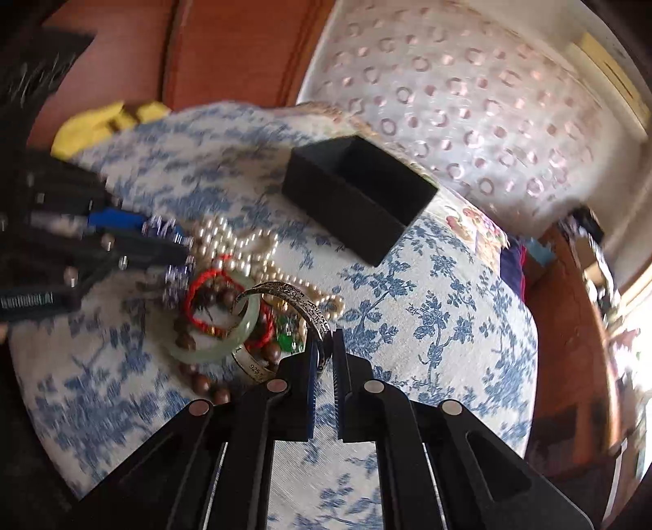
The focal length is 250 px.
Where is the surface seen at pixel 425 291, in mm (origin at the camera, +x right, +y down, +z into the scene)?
(102, 16, 240)

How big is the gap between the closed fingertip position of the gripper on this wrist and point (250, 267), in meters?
0.088

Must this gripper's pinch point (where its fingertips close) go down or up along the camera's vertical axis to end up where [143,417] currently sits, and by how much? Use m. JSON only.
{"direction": "down", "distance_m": 0.050}

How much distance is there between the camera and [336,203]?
21.7 centimetres

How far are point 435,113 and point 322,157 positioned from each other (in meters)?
1.872

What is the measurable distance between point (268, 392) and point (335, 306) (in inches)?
4.79

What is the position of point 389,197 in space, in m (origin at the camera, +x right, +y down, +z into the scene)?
(0.082, -0.097, 0.298)

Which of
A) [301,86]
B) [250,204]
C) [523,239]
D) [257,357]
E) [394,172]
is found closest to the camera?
[257,357]

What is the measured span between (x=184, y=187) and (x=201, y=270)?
0.389 ft

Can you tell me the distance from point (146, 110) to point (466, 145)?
1995mm

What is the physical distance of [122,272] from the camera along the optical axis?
0.149 m

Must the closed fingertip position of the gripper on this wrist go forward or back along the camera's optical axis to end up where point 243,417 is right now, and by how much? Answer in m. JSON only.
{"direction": "back", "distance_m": 0.067}

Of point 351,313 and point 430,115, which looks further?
point 430,115

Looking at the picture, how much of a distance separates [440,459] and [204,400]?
75 millimetres

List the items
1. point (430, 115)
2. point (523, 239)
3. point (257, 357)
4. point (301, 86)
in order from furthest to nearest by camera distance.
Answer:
1. point (301, 86)
2. point (430, 115)
3. point (523, 239)
4. point (257, 357)

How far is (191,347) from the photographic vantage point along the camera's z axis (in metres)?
0.135

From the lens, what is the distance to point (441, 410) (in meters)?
0.064

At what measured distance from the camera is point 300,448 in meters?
0.128

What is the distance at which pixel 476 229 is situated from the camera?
102.7cm

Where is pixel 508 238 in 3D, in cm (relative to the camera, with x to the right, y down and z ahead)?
(103.5, -20.7, 112.4)

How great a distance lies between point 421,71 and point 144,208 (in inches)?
81.70

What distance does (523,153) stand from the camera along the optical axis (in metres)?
1.274

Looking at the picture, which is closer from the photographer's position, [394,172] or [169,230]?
[169,230]

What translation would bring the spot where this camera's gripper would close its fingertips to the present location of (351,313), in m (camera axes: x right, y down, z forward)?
(0.021, -0.006, 0.069)

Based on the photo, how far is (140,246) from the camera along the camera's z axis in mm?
96

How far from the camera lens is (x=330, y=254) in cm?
22.7

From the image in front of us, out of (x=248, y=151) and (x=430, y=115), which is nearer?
(x=248, y=151)
